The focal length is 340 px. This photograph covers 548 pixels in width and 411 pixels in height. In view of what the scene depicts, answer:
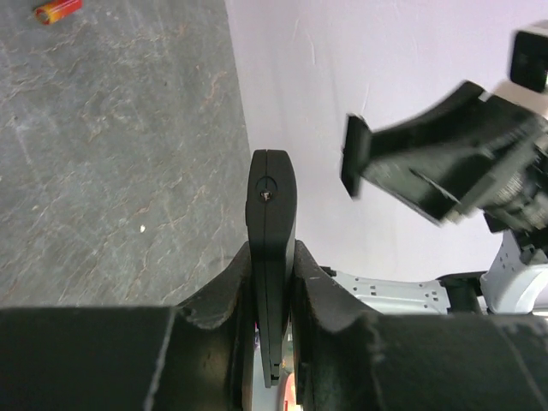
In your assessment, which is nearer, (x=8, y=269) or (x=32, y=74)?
(x=8, y=269)

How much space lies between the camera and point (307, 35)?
70.2cm

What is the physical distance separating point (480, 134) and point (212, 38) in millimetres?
486

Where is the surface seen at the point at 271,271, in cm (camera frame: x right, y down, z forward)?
(-0.2, 1.8, 9.3)

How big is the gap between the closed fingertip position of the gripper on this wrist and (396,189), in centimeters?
14.2

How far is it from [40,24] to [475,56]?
741mm

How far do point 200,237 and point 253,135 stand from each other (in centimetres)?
38.9

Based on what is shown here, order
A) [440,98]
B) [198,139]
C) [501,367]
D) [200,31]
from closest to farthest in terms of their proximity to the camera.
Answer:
[501,367], [198,139], [200,31], [440,98]

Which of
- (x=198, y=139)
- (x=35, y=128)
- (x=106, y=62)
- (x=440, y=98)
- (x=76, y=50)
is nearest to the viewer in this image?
(x=35, y=128)

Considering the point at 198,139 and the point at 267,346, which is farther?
the point at 198,139

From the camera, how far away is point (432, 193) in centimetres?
25.8

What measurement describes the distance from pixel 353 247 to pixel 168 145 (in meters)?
0.570

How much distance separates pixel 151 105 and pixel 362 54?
514 mm

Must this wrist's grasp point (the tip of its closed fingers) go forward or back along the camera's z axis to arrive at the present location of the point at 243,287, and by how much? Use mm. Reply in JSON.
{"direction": "back", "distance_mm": 52}

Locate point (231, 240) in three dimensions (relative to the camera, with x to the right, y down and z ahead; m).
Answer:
(-0.079, 0.056, 0.558)

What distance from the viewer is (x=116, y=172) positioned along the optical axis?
283 mm

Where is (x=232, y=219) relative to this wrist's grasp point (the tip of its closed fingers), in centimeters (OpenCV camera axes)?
(-7.8, 0.3, 42.6)

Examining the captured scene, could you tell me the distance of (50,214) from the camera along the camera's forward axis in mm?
213

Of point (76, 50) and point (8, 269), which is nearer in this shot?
point (8, 269)

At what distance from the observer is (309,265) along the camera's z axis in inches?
4.66

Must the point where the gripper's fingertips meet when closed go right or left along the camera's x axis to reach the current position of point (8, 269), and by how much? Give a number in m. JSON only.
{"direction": "left", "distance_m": 0.146}

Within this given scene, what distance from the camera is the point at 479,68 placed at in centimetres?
67.9

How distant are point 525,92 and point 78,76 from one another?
0.342 meters

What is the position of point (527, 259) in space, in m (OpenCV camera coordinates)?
(0.274, 0.058, 0.367)

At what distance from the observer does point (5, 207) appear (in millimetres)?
185

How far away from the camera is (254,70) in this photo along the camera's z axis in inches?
28.76

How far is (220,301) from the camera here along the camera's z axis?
84mm
